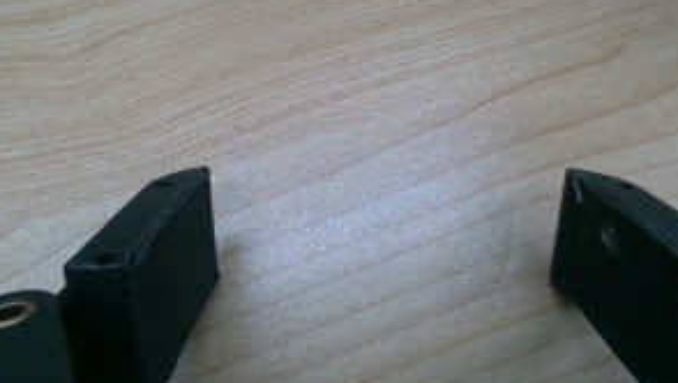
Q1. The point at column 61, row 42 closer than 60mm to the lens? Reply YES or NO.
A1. NO

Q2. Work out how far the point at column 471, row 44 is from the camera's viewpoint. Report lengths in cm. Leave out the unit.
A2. 13.5

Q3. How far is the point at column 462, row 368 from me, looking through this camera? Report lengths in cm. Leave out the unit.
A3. 9.8

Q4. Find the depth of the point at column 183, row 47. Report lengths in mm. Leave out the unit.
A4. 134

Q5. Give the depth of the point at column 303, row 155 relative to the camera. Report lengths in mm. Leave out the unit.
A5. 119

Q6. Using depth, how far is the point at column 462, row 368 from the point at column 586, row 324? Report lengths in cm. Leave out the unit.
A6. 2.7

